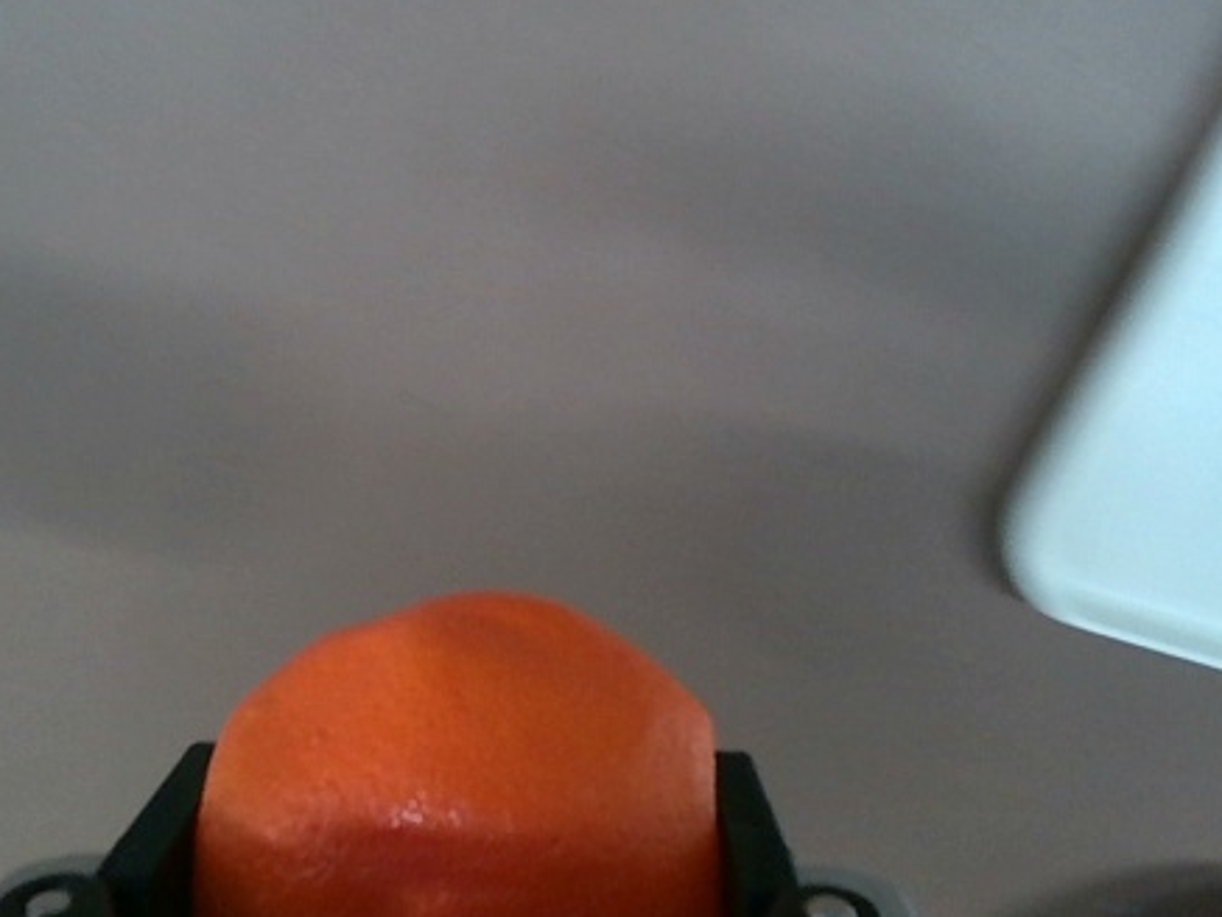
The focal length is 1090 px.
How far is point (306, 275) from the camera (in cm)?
28.9
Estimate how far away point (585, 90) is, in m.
0.274
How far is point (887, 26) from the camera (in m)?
0.270
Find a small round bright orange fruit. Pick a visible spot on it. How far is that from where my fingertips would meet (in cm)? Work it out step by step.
Where the fingertips would meet: at (469, 832), depth ≈ 16.4 cm
Small round bright orange fruit: at (457, 856), depth ≈ 12.0 cm
Ahead = object depth - fingertip depth = 12.0 - 16.4 = -4.4 cm
Right of the fingertips ≈ 0.1 cm
Down from the fingertips ≈ -1.4 cm
Distance = sqrt(ahead^2 + right^2 + down^2) = sqrt((-4.4)^2 + 0.1^2 + (-1.4)^2) = 4.6 cm
